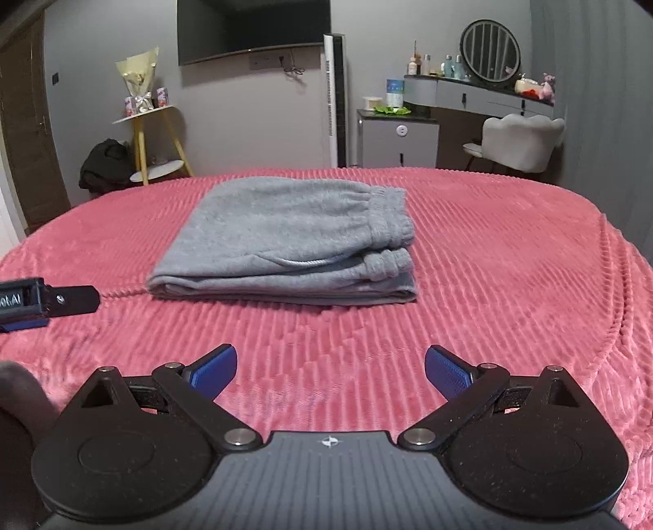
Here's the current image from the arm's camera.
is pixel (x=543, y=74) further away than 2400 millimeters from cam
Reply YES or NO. NO
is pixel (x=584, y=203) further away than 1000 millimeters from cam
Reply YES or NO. NO
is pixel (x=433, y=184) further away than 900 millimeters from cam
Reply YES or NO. NO
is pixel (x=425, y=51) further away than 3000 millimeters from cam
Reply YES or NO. NO
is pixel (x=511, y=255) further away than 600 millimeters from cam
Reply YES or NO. NO
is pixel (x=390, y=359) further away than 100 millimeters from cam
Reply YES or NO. YES
